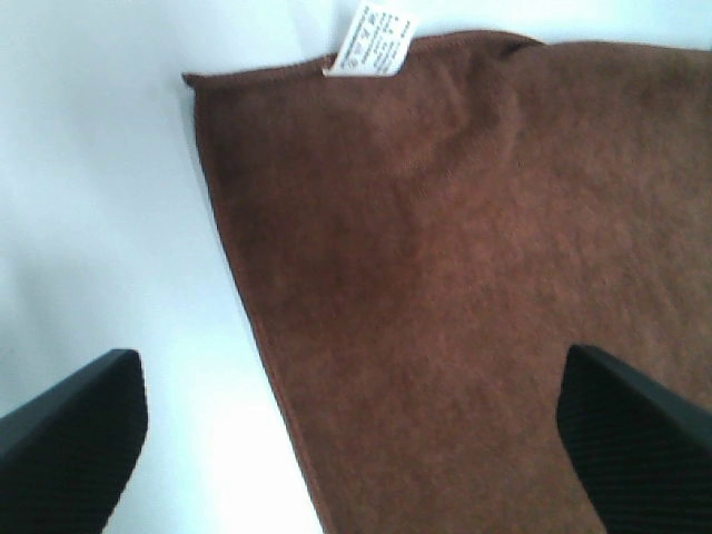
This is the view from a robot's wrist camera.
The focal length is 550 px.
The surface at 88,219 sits 19 cm from the camera.
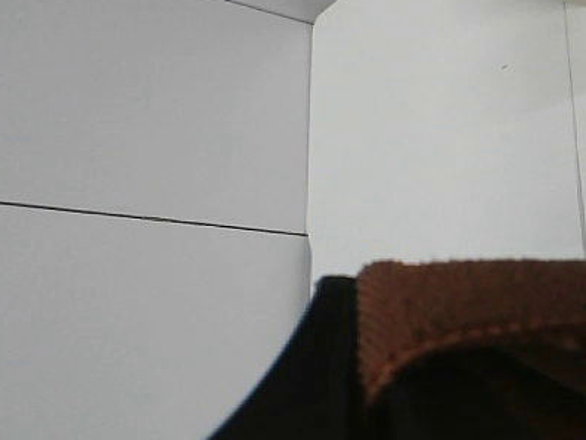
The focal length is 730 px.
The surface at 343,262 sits 111 cm from the camera.
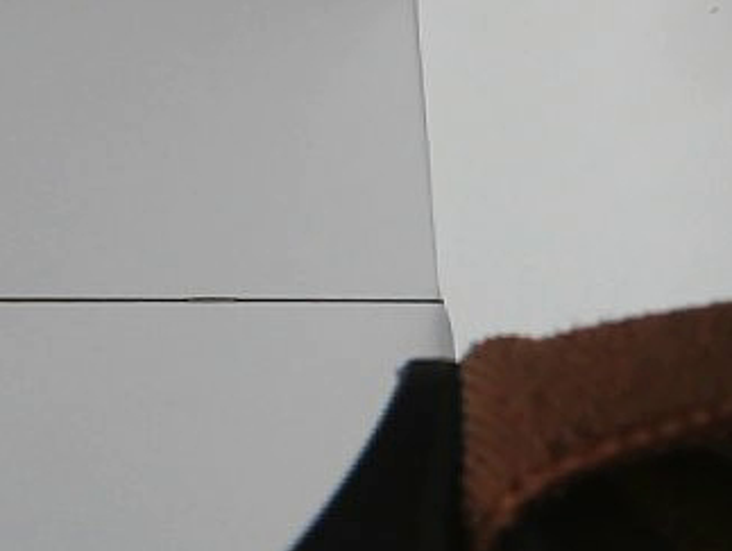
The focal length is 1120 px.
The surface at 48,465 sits 101 cm from the camera.
